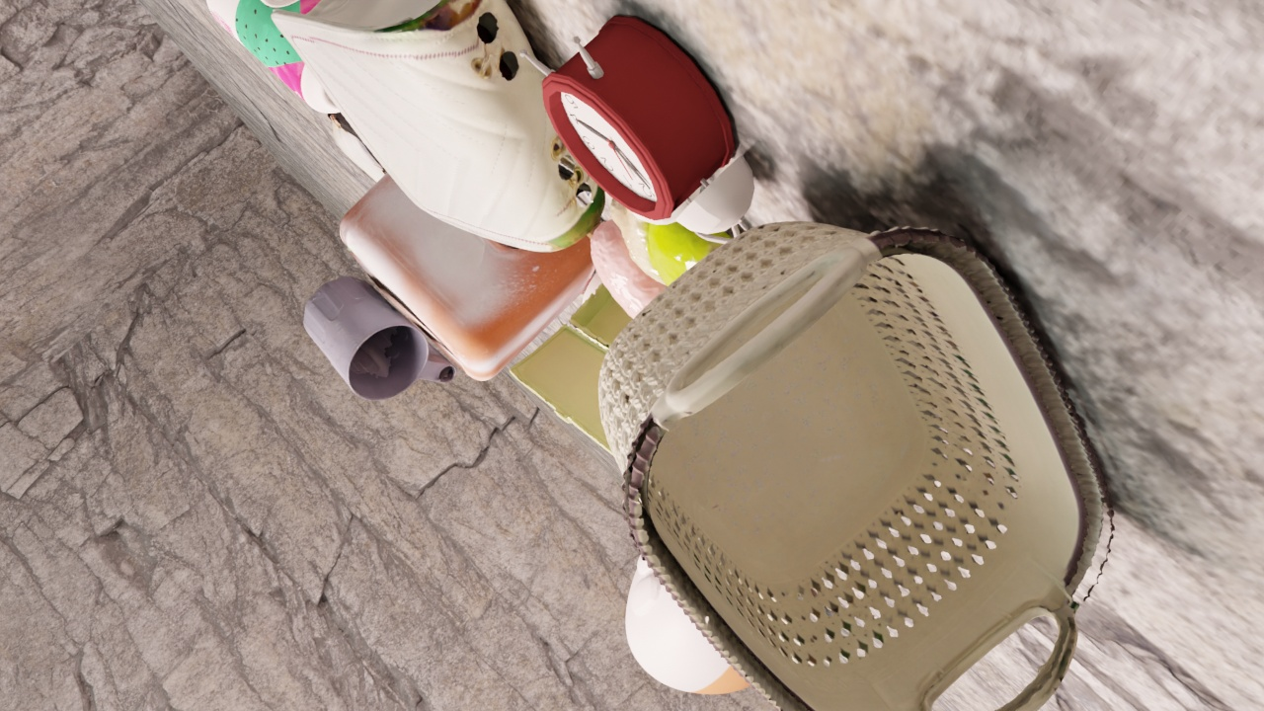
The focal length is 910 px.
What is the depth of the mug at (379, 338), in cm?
89.1
